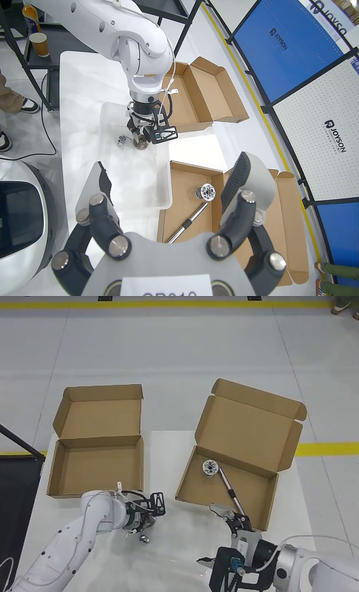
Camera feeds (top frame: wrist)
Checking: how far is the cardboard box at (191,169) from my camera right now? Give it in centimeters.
47.8cm

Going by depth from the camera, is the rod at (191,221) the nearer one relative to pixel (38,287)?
yes

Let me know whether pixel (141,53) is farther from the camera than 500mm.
no

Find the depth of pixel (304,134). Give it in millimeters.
1575mm

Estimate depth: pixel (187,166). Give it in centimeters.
45.4cm

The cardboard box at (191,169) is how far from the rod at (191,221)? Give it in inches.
6.5in

